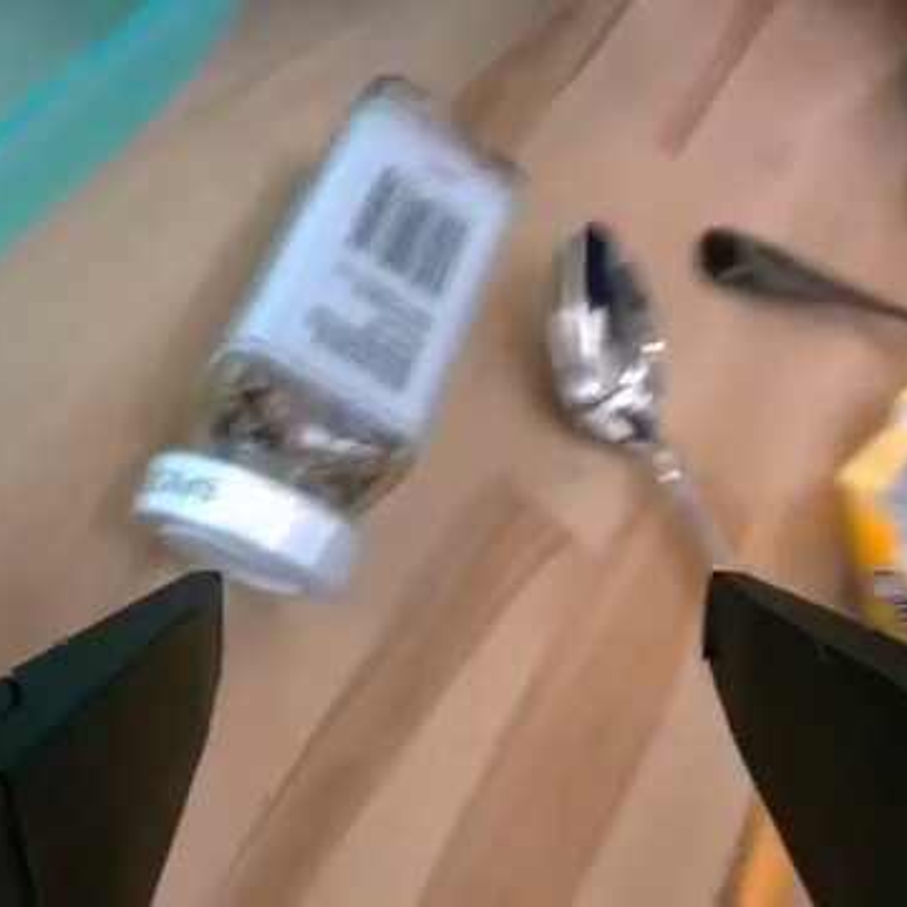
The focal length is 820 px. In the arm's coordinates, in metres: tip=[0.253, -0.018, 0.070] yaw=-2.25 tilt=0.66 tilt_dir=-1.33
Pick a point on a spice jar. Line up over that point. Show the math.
Spice jar: pixel (328, 341)
Spot straight below the gripper: (318, 600)
Offset right in the picture ≈ -0.005 m
Offset up in the picture ≈ 0.049 m
Picture right, in the arm's axes = (cos(yaw), sin(yaw)) = (cos(-2.25), sin(-2.25)) = (-0.628, -0.778)
Picture up, in the arm's axes = (-sin(yaw), cos(yaw)) = (0.778, -0.628)
Move = offset right · picture right + offset up · picture up = -0.005 · (-0.628, -0.778) + 0.049 · (0.778, -0.628) = (0.041, -0.027) m
Goal = tip + move = (0.253, -0.018) + (0.041, -0.027) = (0.294, -0.045) m
Distance to move = √(0.041² + (-0.027)²) = 0.049 m
Lined up to begin with (within 0.02 m)? 0.049 ≥ 0.02, so no
